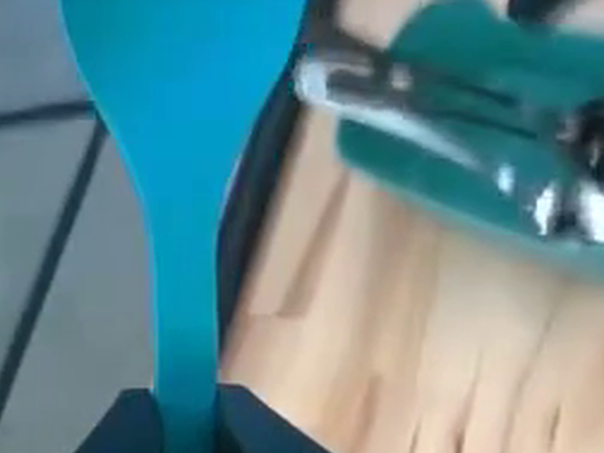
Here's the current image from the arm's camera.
At what distance from the camera does the teal cutlery tray at (545, 116) appear?
Answer: The teal cutlery tray at (545, 116) lies at roughly 39.0 cm from the camera.
Tell which is farther away: the point at (39, 449) or the point at (236, 212).
Answer: Checking the point at (39, 449) against the point at (236, 212), the farther from the camera turns out to be the point at (39, 449).
Please tell me the depth of the point at (281, 209) as seen from the camera.
Answer: The scene depth at the point at (281, 209) is 48.0 cm.
